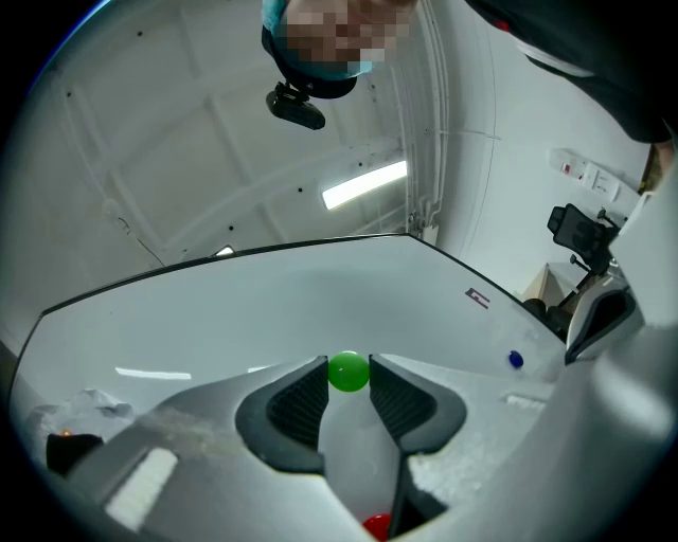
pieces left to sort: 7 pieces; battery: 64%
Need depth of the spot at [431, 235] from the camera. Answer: 298 cm.
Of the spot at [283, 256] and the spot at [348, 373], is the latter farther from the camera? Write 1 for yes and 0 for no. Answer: 0
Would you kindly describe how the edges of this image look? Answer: The view is strongly curved by a wide-angle lens, with dark corners around the edges.
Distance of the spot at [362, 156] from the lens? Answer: 208 cm.
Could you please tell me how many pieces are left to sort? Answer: There are 7 pieces left to sort.
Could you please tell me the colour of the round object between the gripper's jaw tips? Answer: Bright green
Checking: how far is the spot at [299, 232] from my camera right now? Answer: 224 cm.
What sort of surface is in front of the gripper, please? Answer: It is a smooth, pale, slightly shiny tabletop in a room with light walls.
